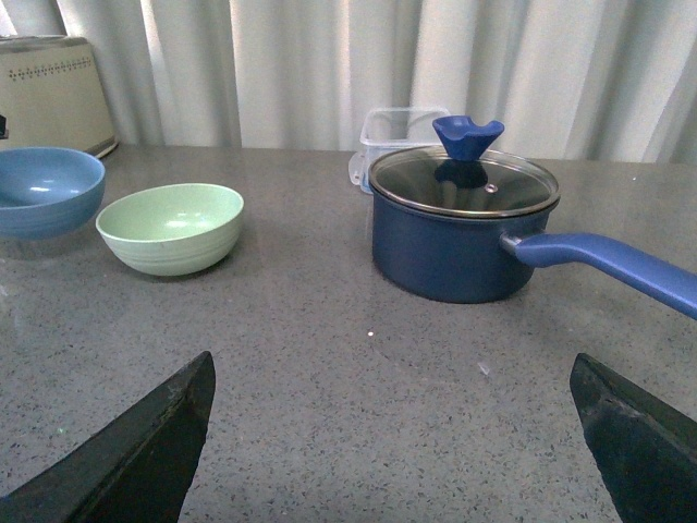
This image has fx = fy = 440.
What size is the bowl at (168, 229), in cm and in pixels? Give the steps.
Actual size ≈ 12.2 cm
Opposite edges: (97, 229), (240, 229)
Size in pixels = 240 − 97 = 143 px
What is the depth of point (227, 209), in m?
0.45
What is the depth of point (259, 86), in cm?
72.1
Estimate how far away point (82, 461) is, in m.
0.07
